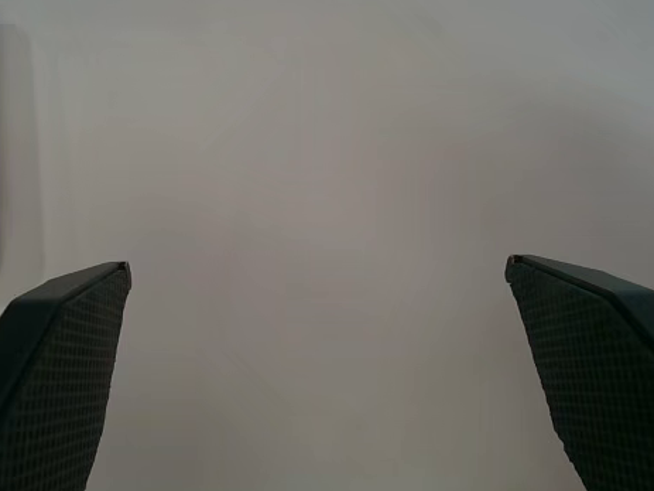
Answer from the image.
Operator: I need to know which of point (6, 351) and point (537, 340) is farther from the camera.
Robot: point (537, 340)
Operator: So how far away from us is point (584, 413) in this picture, in cm?
Robot: 8.2 centimetres
Operator: What's farther from the viewpoint: point (58, 62) or point (9, 362)?
Robot: point (58, 62)
Operator: camera to point (555, 331) distance pls
Give it in cm.
Robot: 9.0 centimetres
Operator: From this vantage point, how far off is point (78, 344), in cm?
Robot: 7.5 centimetres
